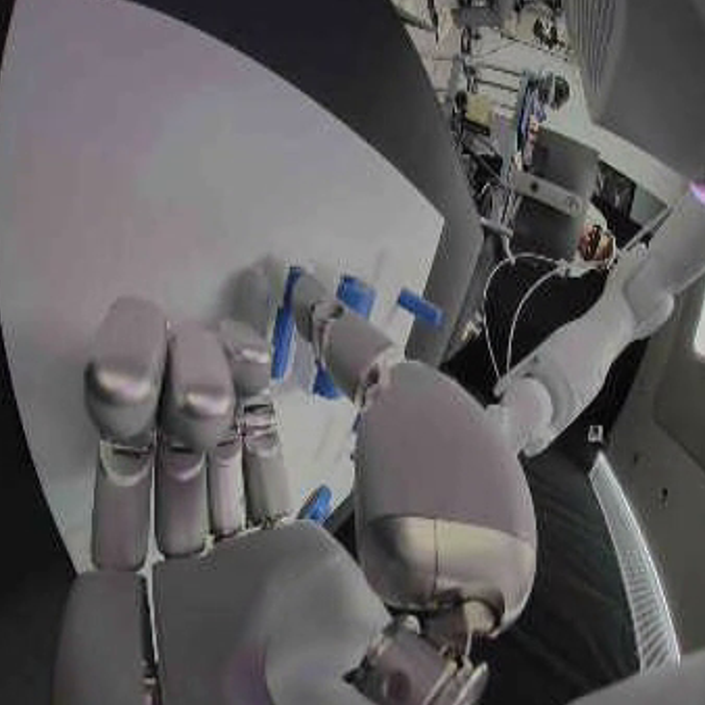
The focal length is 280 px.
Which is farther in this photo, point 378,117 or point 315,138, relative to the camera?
point 378,117

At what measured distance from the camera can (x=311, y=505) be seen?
0.983 feet

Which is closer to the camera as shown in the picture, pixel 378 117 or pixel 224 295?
pixel 224 295

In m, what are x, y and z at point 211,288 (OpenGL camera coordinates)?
(-0.062, 0.024, -0.112)

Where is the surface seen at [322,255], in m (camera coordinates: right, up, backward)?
(-0.018, 0.048, -0.168)

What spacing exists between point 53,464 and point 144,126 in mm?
115

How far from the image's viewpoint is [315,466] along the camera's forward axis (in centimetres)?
28.2

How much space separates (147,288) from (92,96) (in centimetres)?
6.1

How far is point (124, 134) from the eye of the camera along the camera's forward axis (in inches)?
2.36

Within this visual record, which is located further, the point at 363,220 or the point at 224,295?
the point at 363,220

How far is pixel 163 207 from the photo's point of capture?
0.267 feet

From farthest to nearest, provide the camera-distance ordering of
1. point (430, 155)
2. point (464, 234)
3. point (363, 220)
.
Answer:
point (464, 234) → point (430, 155) → point (363, 220)

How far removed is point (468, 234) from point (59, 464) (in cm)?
59.3

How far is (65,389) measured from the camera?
66 mm

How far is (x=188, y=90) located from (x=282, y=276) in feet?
0.290

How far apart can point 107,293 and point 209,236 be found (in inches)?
1.82

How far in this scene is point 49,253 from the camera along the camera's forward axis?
50 millimetres

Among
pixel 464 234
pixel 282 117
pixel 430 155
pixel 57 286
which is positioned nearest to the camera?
pixel 57 286

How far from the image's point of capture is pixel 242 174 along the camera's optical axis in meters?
0.105

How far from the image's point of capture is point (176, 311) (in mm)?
100

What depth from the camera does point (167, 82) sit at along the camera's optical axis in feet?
0.213

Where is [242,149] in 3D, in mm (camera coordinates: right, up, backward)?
(-44, 71, -100)

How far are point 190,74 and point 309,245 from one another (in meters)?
0.097
